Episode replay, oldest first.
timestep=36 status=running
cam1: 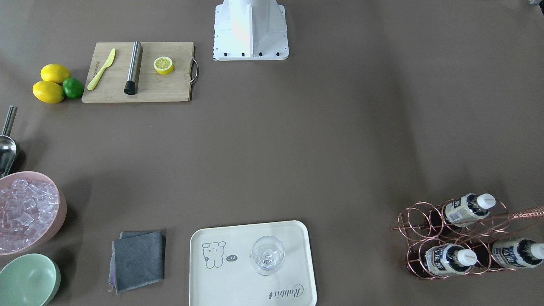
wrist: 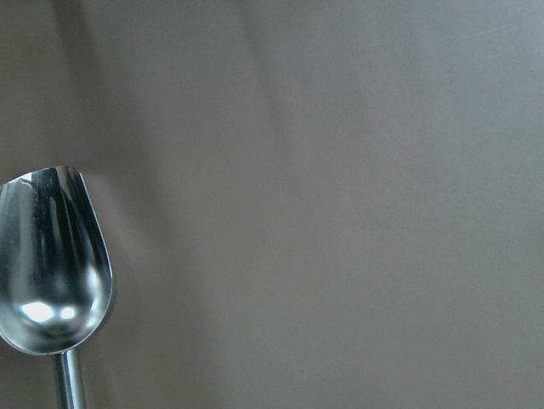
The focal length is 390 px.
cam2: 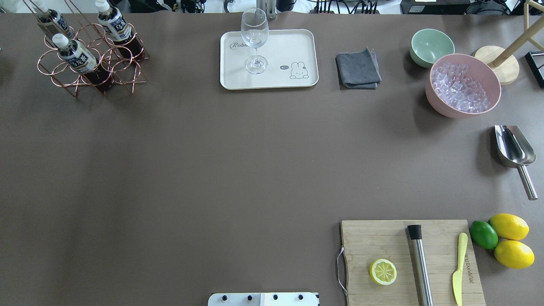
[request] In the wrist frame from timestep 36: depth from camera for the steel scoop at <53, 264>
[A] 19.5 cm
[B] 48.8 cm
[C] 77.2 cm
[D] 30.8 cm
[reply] D
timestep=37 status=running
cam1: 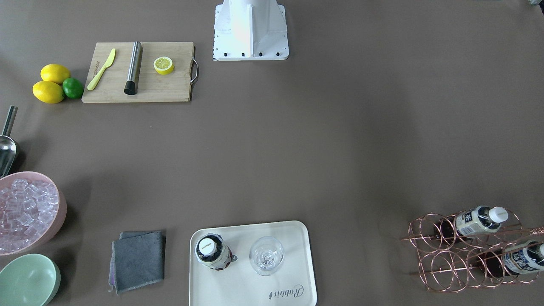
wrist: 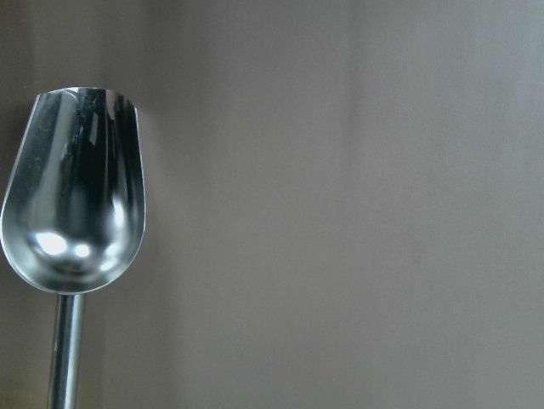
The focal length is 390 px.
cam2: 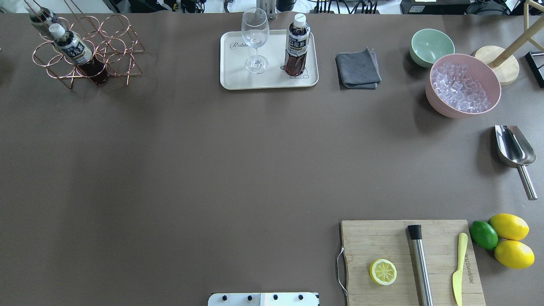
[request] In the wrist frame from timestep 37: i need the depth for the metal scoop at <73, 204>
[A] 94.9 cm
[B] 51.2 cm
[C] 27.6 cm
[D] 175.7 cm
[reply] C
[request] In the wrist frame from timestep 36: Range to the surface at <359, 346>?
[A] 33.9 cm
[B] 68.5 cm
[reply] A
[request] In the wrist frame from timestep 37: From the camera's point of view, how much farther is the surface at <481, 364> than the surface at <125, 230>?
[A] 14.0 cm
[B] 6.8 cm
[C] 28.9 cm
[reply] B
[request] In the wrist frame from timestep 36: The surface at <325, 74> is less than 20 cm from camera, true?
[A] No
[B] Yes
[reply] A
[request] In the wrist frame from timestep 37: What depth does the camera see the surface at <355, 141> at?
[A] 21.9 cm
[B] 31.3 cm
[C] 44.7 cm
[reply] B
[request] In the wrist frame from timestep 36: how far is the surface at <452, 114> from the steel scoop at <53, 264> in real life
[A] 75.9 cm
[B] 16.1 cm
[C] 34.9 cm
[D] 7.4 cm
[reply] C
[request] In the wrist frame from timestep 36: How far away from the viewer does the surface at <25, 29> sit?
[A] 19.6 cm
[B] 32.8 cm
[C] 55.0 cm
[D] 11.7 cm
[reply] B
